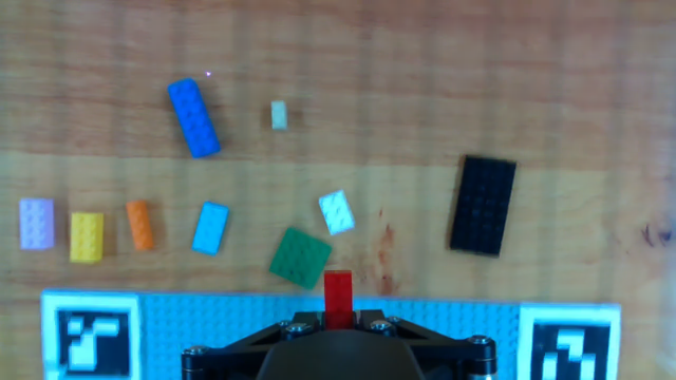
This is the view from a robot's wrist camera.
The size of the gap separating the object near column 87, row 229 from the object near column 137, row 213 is 18 mm.
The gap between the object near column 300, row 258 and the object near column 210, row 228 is 36 mm.
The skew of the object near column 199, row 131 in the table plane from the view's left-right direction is 71°.
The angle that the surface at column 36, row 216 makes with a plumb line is 86°.
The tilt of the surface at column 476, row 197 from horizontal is 1°.
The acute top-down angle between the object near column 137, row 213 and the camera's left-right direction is 85°.
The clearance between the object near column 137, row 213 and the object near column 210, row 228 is 27 mm.
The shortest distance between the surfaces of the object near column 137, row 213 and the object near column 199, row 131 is 44 mm.
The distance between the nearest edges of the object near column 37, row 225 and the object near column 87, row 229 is 15 mm.
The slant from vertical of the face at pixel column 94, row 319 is 89°.
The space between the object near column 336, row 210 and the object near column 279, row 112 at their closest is 50 mm.
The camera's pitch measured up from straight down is 3°.
